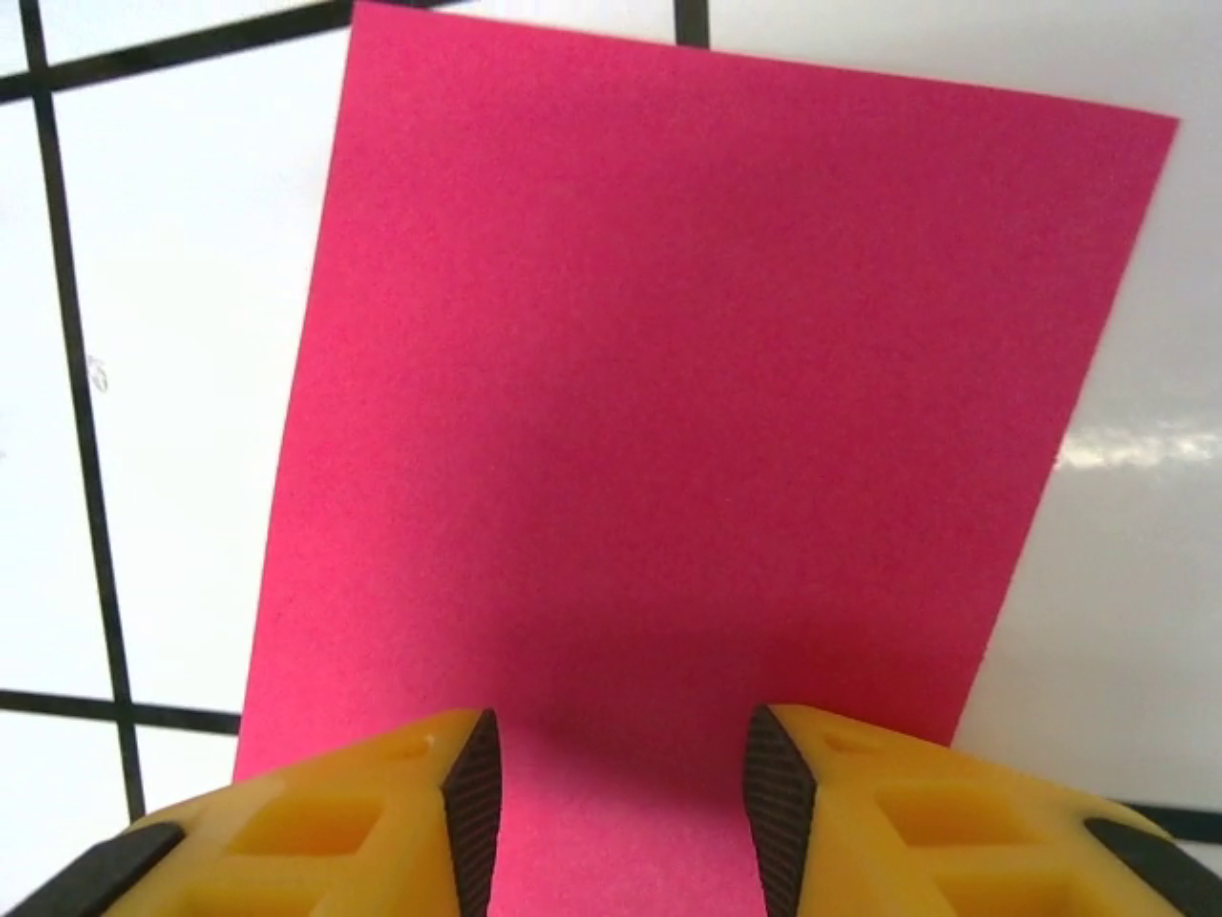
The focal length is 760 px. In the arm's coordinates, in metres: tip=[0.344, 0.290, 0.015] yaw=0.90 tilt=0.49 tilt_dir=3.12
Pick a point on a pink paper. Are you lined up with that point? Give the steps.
Pink paper: at (697, 348)
Where the gripper would land: (638, 728)
Gap right in the picture ~ 0.009 m
Gap up in the picture ~ 0.048 m
Picture right, in the arm's axes = (cos(yaw), sin(yaw)) = (cos(0.90), sin(0.90)) = (0.622, 0.783)
Picture up, in the arm's axes = (-sin(yaw), cos(yaw)) = (-0.783, 0.622)
Move = gap right * picture right + gap up * picture up = 0.009 * (0.622, 0.783) + 0.048 * (-0.783, 0.622) = (-0.032, 0.037) m
Goal = tip + move = (0.344, 0.290) + (-0.032, 0.037) = (0.312, 0.327) m
Length of the move = sqrt((-0.032)**2 + 0.037**2) = 0.049 m
Lined up (within 0.02 m)? 0.049 >= 0.02, so no
